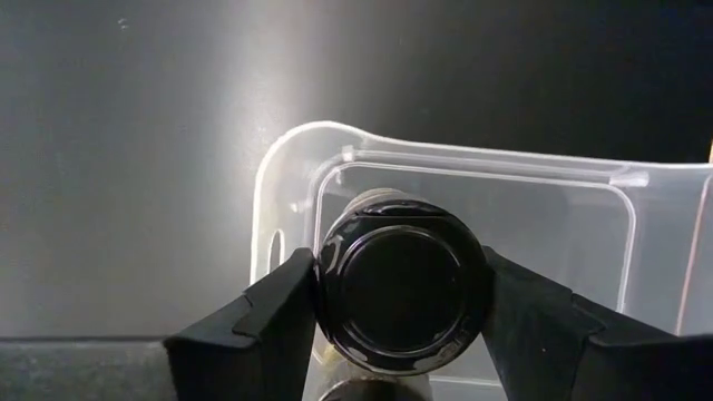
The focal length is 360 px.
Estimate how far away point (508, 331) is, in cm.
8.0
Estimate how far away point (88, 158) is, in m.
0.203
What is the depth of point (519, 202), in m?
0.202
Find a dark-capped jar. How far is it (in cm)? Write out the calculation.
Location: (401, 289)
Endpoints: (320, 250), (482, 323)
Size in pixels = √((482 - 320)² + (323 - 250)²) = 178 px
True size ≈ 4.6 cm
Depth = focal length · true size / size in pixels = 360 · 4.6 / 178 = 9.3 cm
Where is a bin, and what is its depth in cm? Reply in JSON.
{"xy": [652, 262], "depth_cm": 20.5}
